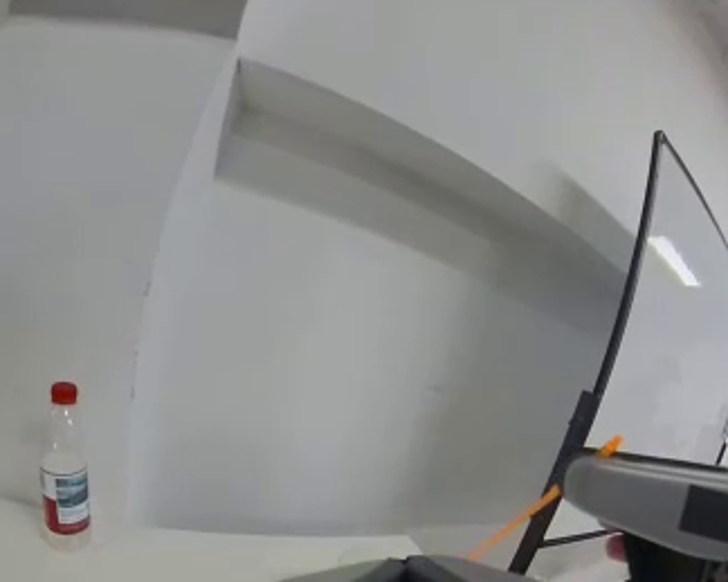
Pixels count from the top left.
<question>What's the range from the camera to pixel <369, 547>? Answer in a sentence.</question>
<answer>Its depth is about 45.8 centimeters.</answer>
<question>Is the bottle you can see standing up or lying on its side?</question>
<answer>The bottle is standing upright.</answer>
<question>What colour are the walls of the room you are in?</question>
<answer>White or light grey</answer>
<question>how far is pixel <194, 151> from the red cap at pixel <64, 394> in real life
Tell me briefly.</question>
<answer>Roughly 33.4 centimeters in a straight line.</answer>
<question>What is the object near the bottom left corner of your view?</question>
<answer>It is a clear plastic bottle with a red cap and a label.</answer>
<question>I want to know how far the red cap at pixel <64, 394> is from the camera. Answer in a sentence.</question>
<answer>The depth is 29.4 centimeters.</answer>
